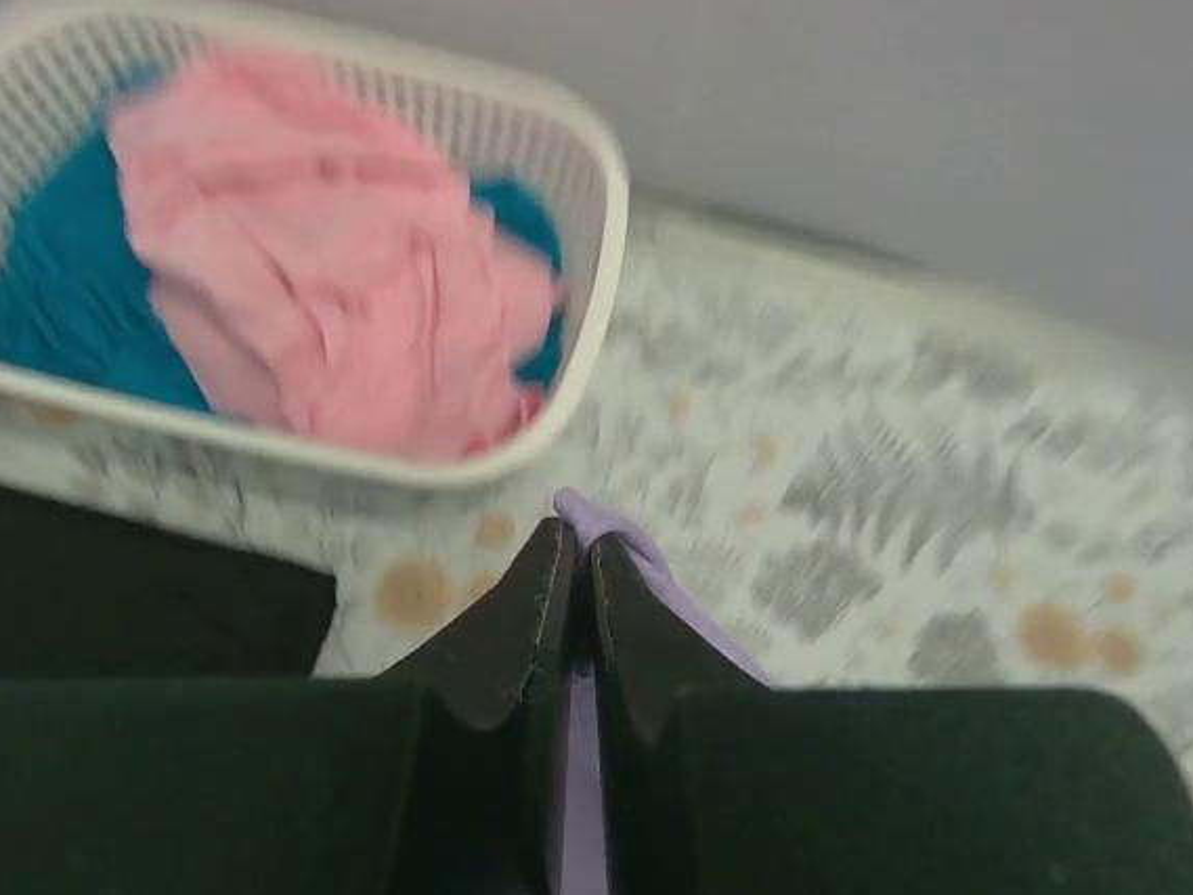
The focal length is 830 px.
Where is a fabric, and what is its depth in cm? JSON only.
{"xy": [338, 298], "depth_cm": 43.7}
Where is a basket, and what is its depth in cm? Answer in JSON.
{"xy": [17, 95], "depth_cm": 42.5}
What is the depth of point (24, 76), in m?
0.425
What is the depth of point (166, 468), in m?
0.444
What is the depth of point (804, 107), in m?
0.447
